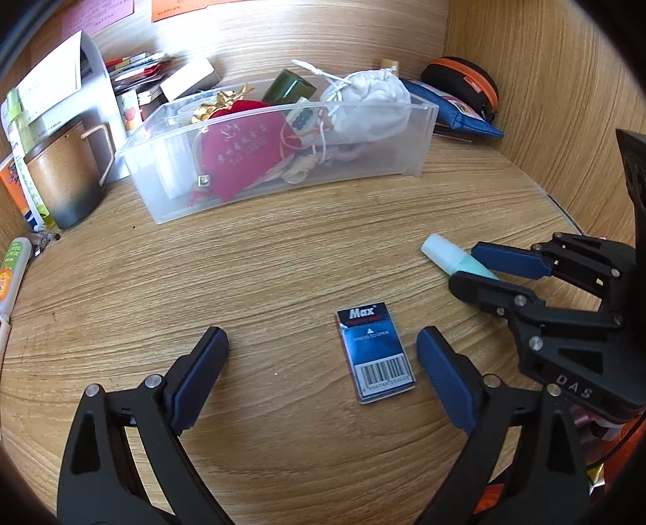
The camera's distance to point (348, 446) comes out to 85 mm.
From where the picture was taken, point (300, 85) is about 184 mm away.
Seen from the camera, point (427, 96) lies at a depth of 294 mm.
Measured point to point, point (300, 85) and point (133, 156) are 153 mm apart.
The distance between the lens and point (228, 309) is 128 mm.
Measured from the camera, point (492, 177) is 249 mm away.
